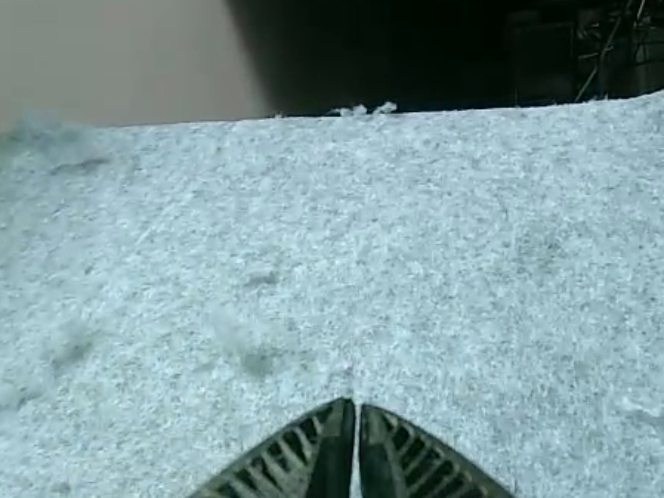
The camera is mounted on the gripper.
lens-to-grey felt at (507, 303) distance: 26.8 centimetres
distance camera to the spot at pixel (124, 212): 38.4 centimetres
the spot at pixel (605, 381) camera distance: 22.7 centimetres
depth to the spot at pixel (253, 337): 28.7 centimetres
